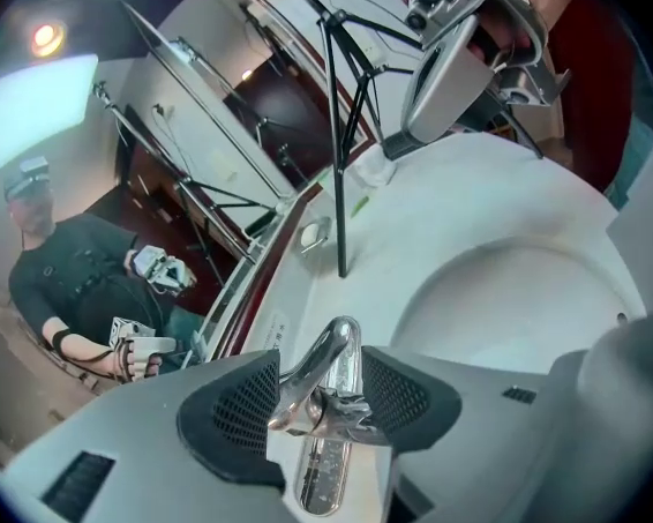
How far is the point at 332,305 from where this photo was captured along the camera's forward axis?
1.028ft

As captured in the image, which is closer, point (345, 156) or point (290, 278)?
point (345, 156)

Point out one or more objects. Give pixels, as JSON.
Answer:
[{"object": "faucet", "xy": [327, 388]}]

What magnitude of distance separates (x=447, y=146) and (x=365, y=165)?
0.317 metres

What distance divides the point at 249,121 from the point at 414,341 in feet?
2.954

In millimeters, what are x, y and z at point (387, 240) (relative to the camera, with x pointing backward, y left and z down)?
(-345, -124, -43)

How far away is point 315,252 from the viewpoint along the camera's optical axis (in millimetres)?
423

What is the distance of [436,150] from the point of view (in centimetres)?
49.4

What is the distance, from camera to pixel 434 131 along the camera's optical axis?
91 mm

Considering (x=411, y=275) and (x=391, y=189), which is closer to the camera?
(x=411, y=275)

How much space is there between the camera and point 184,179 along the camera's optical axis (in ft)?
1.468

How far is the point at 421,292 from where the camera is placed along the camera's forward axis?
233 millimetres

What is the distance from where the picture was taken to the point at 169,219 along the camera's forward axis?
46.71 inches

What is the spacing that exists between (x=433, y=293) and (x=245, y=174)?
0.870 m

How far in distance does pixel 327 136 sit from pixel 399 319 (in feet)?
2.459

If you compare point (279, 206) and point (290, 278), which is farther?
point (279, 206)

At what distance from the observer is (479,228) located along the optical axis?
235 millimetres

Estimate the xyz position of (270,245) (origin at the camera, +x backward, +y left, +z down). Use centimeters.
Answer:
(-32.5, 10.8, -3.1)
